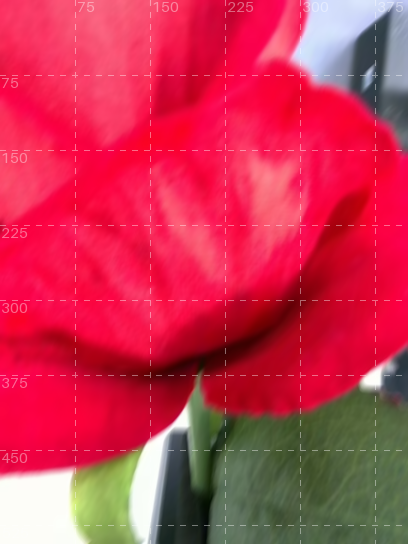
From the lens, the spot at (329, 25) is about 5.0ft away.
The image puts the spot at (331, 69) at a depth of 5.0ft.
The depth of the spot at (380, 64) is 4.6ft.
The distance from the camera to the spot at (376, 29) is 4.8ft.
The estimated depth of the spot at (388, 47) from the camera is 4.6ft.
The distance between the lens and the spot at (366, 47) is 4.9ft.
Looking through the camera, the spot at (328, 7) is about 5.0ft away.
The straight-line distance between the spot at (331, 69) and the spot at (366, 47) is 0.6ft.
